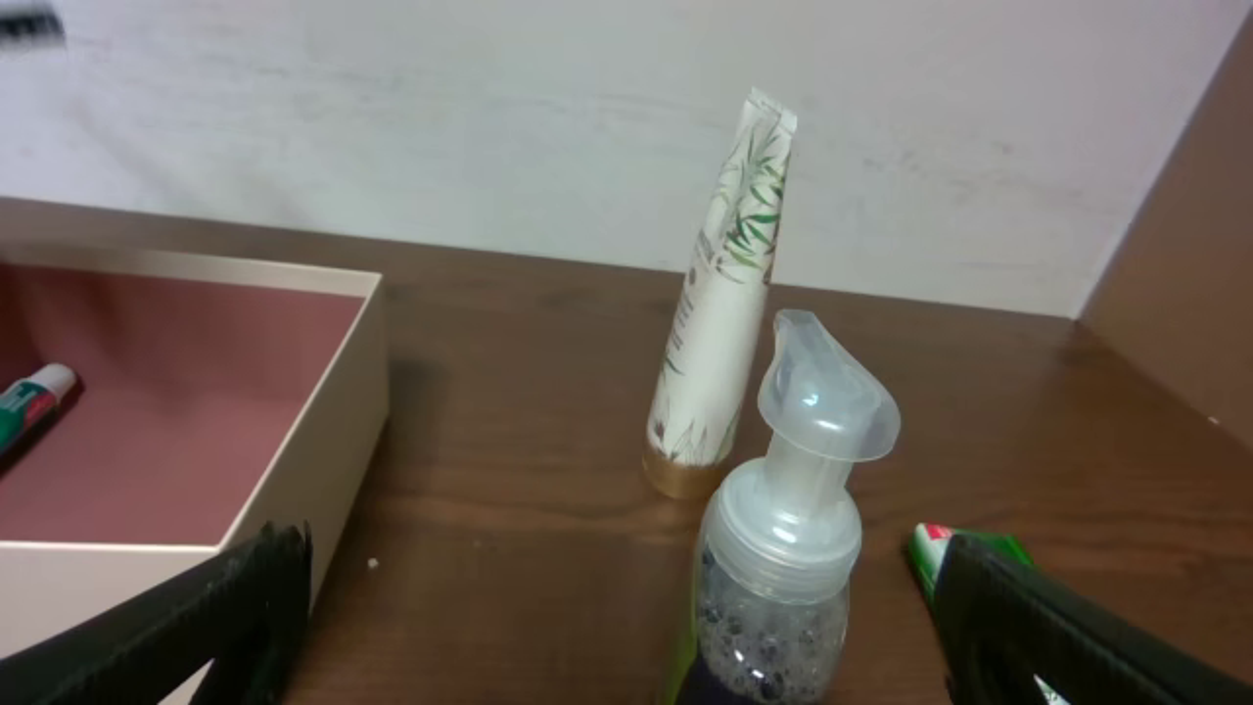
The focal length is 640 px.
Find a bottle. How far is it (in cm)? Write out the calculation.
Location: (780, 527)
Edge pixels: (712, 501), (859, 540)
Size in pixels = sqrt((859 - 712)**2 + (540 - 501)**2) = 152 px
Physical size ~ 4.1 cm
Depth = focal length * physical size / size in pixels = 640 * 4.1 / 152 = 17.3 cm
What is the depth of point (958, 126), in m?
0.57
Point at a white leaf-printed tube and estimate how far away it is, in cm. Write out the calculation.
Location: (694, 418)
Edge pixels: (674, 496), (770, 98)
Size in pixels = sqrt((770 - 674)**2 + (496 - 98)**2) = 409 px
Physical size ~ 20.7 cm
Depth = focal length * physical size / size in pixels = 640 * 20.7 / 409 = 32.4 cm
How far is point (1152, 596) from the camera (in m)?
0.34
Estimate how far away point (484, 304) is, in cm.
51.6
